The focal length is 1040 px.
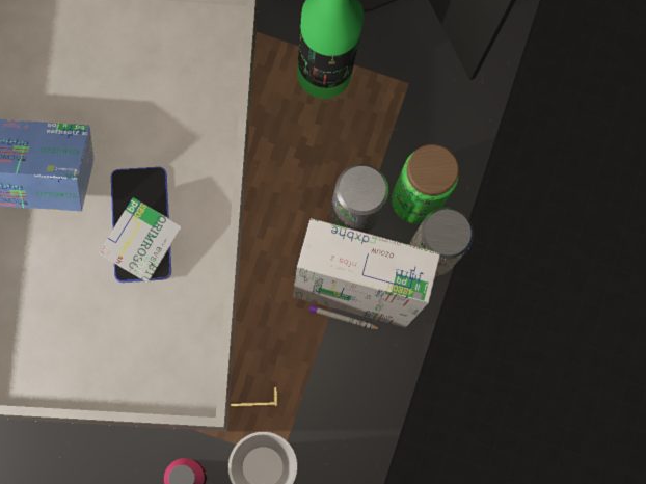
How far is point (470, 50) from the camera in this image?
133.4cm

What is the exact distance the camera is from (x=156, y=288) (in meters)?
1.37

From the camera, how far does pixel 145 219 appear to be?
133.7 centimetres

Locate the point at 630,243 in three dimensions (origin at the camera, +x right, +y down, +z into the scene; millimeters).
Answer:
(695, 4, 2355)

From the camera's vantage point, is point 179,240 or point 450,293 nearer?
point 179,240

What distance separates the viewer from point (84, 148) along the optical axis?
133.4 centimetres

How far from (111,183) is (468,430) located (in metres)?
1.14

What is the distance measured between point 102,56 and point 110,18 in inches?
2.29

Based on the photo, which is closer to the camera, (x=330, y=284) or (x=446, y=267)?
(x=330, y=284)

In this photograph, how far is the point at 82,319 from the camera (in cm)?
135.9

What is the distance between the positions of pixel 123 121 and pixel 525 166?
1.21 m

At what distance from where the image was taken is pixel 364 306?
131.6 cm

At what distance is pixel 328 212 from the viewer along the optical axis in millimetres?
1412

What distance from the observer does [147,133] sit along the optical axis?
4.657 ft

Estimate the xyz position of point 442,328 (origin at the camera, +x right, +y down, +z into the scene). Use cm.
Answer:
(26.3, 19.0, 228.8)

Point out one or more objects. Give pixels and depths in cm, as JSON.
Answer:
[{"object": "can", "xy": [445, 236], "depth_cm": 128.7}, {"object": "pen", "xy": [343, 318], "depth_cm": 137.4}, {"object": "jar", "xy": [425, 183], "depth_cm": 127.1}, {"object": "box", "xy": [139, 240], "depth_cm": 133.6}]

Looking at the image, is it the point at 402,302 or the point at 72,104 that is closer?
the point at 402,302

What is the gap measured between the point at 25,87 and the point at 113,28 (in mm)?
146
